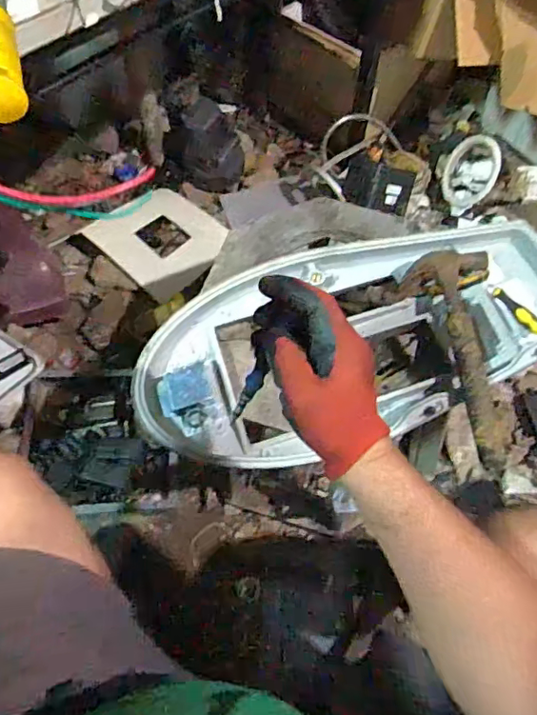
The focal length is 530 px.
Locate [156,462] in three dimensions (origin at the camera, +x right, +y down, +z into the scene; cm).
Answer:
(-18.9, 17.7, 95.2)

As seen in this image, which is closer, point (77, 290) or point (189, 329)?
point (189, 329)

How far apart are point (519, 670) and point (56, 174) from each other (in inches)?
53.93

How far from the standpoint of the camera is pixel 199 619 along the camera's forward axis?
0.97m

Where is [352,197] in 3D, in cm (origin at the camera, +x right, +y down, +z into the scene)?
(18.0, -34.1, 110.5)

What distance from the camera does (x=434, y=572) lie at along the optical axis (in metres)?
0.39

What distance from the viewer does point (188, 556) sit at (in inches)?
38.35

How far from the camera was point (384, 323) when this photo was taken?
0.76 m

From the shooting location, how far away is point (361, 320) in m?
0.76

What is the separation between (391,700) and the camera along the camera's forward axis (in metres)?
0.78

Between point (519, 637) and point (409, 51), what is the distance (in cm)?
108.6

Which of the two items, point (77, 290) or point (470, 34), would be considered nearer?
point (470, 34)

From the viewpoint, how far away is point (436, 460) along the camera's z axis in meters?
0.96

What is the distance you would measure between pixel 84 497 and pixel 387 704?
56.0cm

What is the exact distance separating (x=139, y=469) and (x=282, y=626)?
370 mm

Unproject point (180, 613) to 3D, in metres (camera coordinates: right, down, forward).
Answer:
(-0.148, 0.437, 0.964)

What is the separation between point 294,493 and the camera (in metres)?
0.98

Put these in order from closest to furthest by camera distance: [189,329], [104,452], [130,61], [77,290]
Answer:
[189,329] → [104,452] → [77,290] → [130,61]

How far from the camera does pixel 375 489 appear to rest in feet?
1.28

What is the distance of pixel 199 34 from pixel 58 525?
47.74 inches

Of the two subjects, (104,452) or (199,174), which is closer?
(104,452)

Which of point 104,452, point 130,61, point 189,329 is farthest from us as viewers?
point 130,61

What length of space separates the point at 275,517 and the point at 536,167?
1.06 metres
